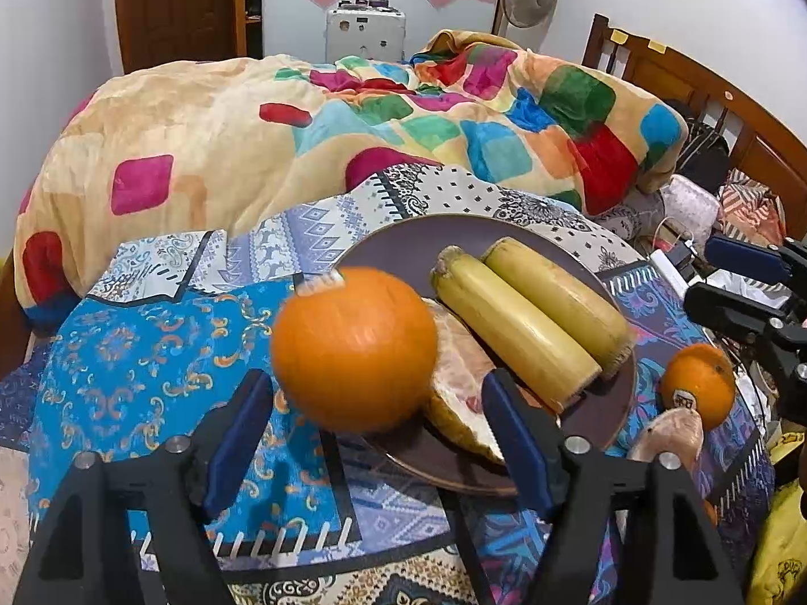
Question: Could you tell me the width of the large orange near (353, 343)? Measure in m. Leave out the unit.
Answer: 0.060

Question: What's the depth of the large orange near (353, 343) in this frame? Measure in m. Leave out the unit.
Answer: 0.111

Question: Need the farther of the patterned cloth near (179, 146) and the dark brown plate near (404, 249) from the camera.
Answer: patterned cloth

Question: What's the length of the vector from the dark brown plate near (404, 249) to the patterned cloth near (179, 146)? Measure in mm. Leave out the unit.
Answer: 360

